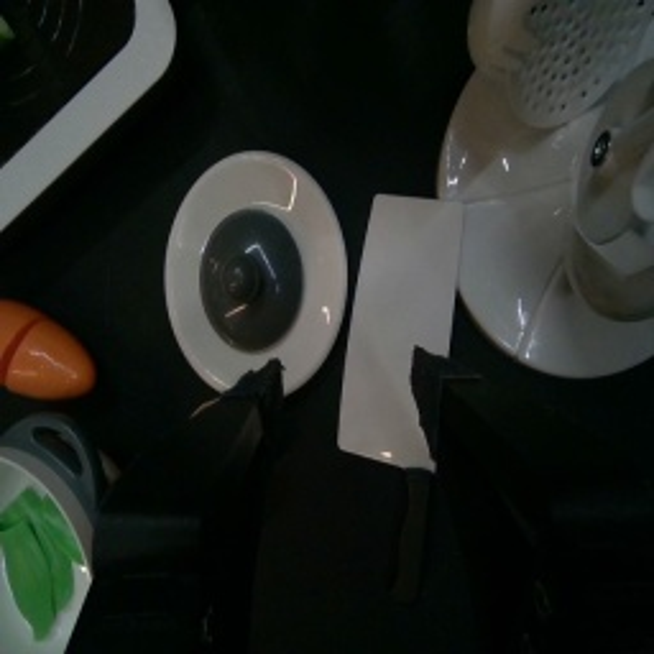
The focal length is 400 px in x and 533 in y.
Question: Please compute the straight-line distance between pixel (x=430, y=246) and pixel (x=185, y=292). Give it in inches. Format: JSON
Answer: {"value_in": 5.6}

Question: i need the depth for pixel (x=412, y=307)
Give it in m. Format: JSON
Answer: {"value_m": 0.223}

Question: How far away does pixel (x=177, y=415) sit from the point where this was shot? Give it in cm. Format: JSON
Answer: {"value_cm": 24.6}

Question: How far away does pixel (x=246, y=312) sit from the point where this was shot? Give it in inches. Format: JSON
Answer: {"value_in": 9.0}

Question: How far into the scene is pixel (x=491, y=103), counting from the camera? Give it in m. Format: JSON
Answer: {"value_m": 0.218}

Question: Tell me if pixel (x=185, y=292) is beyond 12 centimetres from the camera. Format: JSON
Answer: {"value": true}

